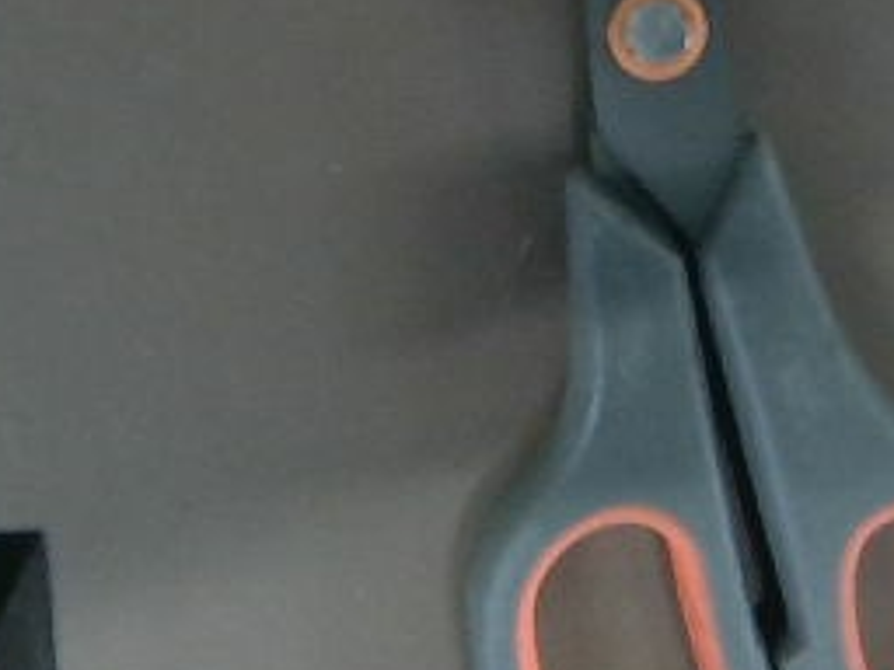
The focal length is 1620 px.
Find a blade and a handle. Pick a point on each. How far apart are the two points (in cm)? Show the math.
Blade: pixel (672, 130), depth: about 18.2 cm
Handle: pixel (626, 462), depth: about 18.6 cm
Offset across the image: about 3.9 cm
Depth offset = 18.6 - 18.2 = 0.4 cm
Total distance = sqrt(offset across the image^2 + depth offset^2) = sqrt(3.9^2 + 0.4^2) = 3.9 cm
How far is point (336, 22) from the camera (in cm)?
18.3
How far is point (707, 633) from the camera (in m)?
0.193
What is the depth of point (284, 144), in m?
0.186
